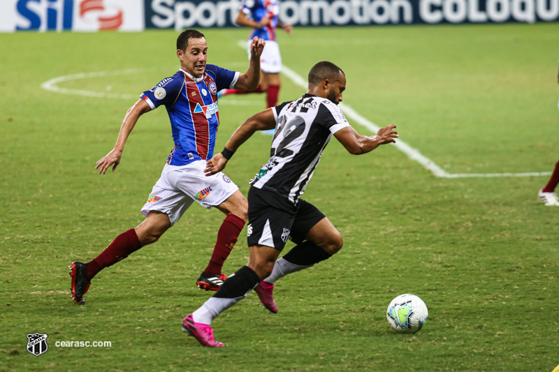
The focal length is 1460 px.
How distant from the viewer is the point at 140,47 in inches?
1697

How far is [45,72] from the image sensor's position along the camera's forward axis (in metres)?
34.2

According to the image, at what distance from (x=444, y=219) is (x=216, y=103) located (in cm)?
394

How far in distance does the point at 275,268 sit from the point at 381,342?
4.57ft

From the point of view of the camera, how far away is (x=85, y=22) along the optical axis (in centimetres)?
4884

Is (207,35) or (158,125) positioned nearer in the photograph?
(158,125)

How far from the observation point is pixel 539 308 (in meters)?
9.65

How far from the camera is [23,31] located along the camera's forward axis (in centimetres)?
4819

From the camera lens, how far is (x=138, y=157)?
63.5ft

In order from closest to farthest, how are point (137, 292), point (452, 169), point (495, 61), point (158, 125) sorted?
point (137, 292) < point (452, 169) < point (158, 125) < point (495, 61)

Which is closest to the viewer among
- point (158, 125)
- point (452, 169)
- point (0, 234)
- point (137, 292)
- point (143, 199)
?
point (137, 292)

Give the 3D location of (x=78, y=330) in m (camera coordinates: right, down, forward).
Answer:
(-1.21, 0.87, 8.80)

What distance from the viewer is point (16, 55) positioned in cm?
3875

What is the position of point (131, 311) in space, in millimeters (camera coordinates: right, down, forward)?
(-958, 815, 9484)

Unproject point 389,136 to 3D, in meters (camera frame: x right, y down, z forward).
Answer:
(0.62, -0.28, 8.27)

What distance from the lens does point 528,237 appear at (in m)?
13.0

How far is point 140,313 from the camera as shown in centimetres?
943

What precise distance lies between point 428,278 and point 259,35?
1216cm

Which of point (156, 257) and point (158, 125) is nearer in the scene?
point (156, 257)

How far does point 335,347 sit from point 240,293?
2.07 ft

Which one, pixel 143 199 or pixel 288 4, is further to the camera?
pixel 288 4

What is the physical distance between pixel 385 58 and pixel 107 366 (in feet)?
106

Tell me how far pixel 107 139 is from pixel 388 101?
26.6 ft
